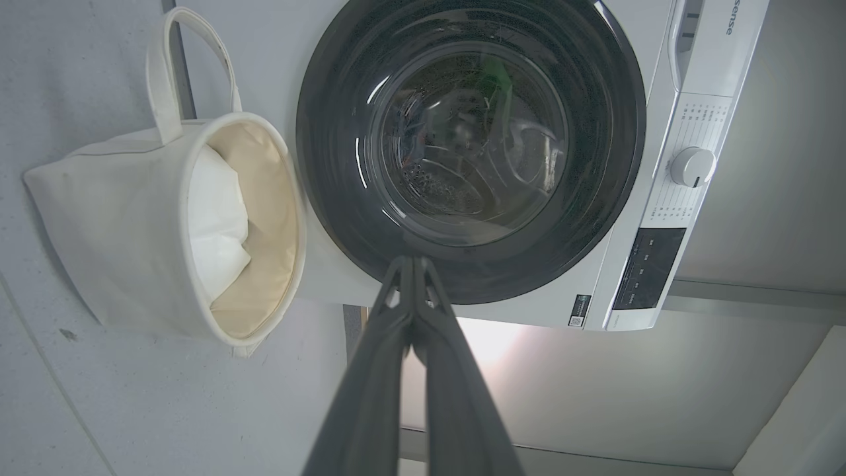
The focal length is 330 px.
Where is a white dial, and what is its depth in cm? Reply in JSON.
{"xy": [691, 166], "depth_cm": 44.0}
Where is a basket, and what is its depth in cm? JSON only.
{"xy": [119, 225], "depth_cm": 31.9}
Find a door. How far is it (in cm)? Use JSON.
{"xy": [468, 145], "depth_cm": 50.8}
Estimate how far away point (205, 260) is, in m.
0.50
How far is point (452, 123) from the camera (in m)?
0.50
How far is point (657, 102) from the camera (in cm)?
42.5
